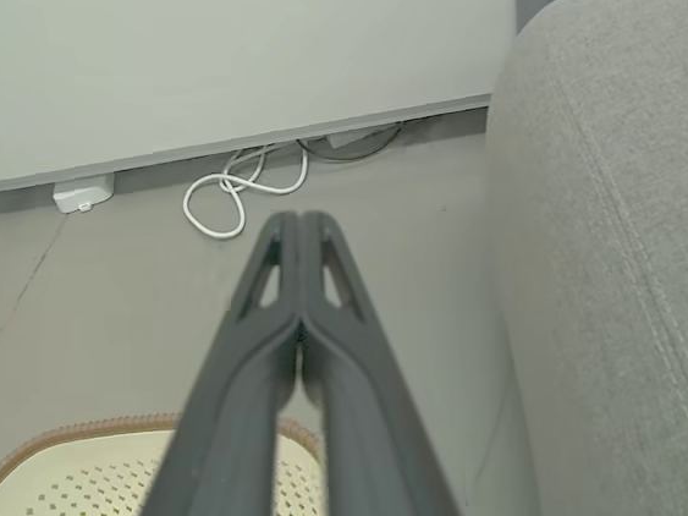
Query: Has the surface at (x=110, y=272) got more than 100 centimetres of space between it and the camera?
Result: no
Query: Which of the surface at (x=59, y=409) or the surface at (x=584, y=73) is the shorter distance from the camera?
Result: the surface at (x=584, y=73)
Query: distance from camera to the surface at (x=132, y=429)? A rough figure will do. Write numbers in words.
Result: forty-seven centimetres
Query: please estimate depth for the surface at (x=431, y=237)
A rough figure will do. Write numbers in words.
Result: seventy-five centimetres
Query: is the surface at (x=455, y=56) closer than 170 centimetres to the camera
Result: yes
